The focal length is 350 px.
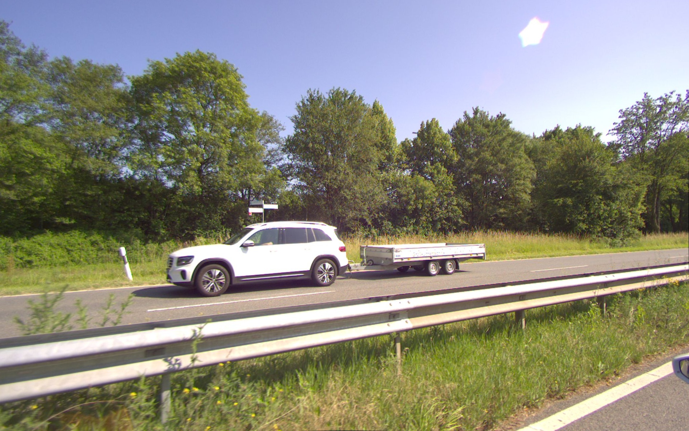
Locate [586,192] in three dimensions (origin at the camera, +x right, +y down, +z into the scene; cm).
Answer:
(1853, -188, 2730)

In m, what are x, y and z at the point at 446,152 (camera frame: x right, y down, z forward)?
(9.66, -6.11, 34.49)

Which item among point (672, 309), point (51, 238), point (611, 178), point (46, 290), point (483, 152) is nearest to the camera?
point (672, 309)

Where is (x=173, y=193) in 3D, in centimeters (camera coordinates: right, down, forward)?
(-1195, -164, 2426)

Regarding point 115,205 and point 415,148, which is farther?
point 415,148

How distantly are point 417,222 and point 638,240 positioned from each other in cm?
1866

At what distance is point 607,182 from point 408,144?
16.5m

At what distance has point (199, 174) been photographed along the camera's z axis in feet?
78.4

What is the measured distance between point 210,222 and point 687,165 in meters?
51.9

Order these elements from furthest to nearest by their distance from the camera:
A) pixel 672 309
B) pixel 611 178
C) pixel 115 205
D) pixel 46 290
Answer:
pixel 611 178 → pixel 115 205 → pixel 46 290 → pixel 672 309

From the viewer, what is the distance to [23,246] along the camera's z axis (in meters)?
17.7

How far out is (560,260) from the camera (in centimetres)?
1628

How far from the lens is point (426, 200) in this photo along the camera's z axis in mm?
30363

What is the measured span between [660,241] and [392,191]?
24.9m

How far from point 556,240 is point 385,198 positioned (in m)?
13.3

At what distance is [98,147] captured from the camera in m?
19.2

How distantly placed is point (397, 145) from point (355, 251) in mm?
27861

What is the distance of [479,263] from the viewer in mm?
12560

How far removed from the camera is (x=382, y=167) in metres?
33.2

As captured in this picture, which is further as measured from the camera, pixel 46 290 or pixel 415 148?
pixel 415 148

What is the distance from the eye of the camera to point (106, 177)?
2109cm

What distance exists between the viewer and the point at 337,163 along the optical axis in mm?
25256

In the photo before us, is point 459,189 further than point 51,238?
Yes
